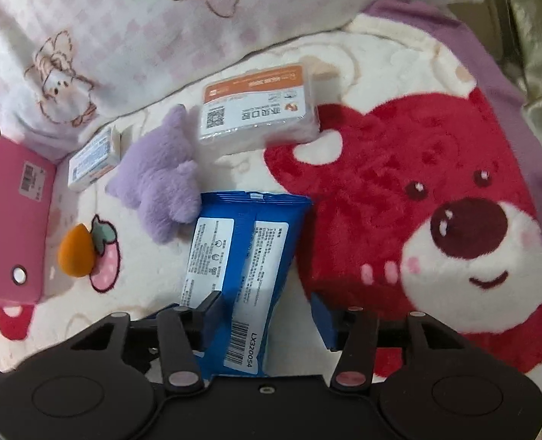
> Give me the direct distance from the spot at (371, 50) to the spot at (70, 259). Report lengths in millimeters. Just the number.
314
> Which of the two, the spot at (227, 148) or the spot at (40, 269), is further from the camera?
spot at (40, 269)
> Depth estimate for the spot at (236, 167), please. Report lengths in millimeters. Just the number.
200
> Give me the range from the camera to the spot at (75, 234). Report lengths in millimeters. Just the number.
216
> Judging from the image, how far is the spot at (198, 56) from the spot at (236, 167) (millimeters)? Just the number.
121
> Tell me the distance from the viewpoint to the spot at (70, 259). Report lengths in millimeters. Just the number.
207
